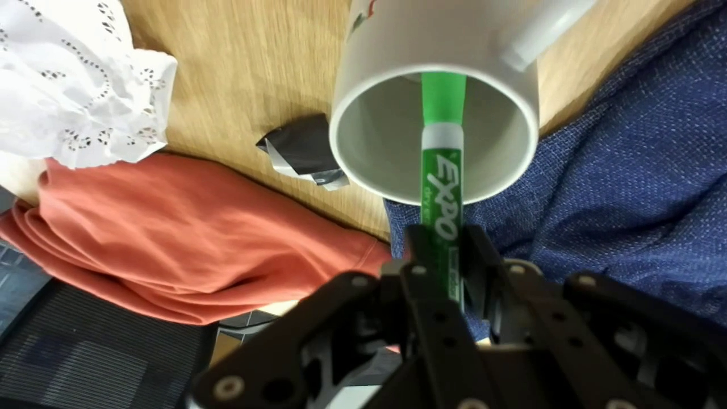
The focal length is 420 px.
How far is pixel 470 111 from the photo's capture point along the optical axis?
220 millimetres

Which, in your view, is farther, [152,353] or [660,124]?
[152,353]

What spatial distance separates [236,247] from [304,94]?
19.6 cm

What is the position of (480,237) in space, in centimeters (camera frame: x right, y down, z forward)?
(4.1, 1.2, 15.2)

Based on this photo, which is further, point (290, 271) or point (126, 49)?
point (290, 271)

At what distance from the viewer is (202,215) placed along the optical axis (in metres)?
0.39

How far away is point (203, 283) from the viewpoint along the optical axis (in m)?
0.45

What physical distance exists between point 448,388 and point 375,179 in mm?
146

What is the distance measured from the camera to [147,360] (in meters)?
1.05

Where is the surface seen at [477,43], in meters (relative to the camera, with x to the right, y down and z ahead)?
(0.040, -0.058, 0.150)

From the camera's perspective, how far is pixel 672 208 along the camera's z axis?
0.31m

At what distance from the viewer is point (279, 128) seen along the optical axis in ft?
1.09

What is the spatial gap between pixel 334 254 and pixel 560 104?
0.834 ft

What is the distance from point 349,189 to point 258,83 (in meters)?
0.13

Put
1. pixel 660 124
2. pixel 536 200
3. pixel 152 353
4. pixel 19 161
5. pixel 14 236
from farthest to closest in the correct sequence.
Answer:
pixel 152 353
pixel 14 236
pixel 19 161
pixel 536 200
pixel 660 124

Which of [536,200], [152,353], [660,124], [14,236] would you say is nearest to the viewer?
[660,124]

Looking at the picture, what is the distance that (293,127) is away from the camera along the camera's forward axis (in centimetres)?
30.6

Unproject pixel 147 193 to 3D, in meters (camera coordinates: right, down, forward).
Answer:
(-0.199, -0.010, 0.380)

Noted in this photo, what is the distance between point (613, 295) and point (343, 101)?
0.11 metres

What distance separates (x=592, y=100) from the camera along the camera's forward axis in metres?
0.27

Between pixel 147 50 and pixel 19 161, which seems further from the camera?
pixel 19 161

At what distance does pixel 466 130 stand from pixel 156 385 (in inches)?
45.33

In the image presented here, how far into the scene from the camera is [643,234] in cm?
32.0
